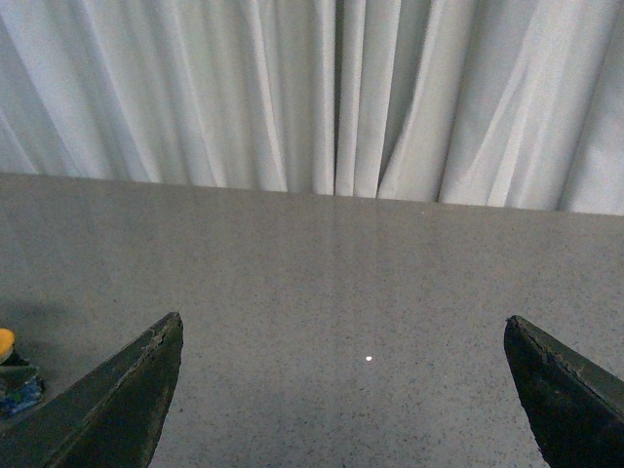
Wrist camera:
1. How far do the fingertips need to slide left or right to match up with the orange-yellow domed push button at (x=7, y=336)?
Left by 10.7 in
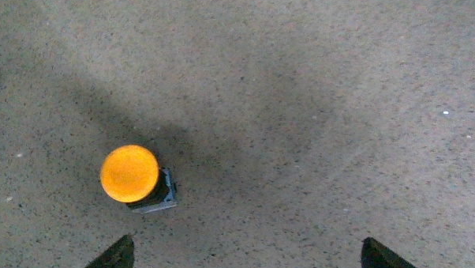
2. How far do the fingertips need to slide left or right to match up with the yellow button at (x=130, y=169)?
Left by 2.6 in
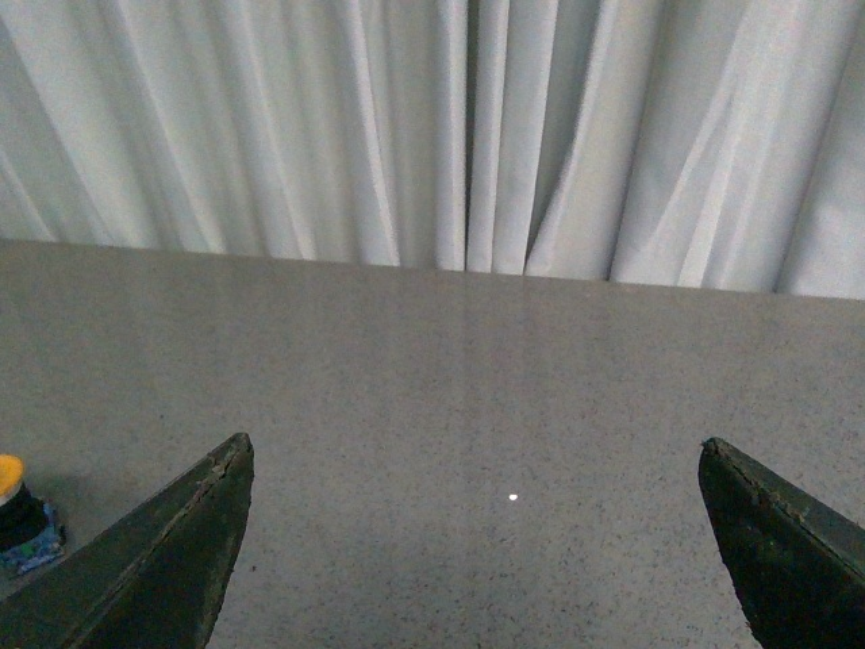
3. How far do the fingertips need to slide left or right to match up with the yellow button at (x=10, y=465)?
Left by 10.7 in
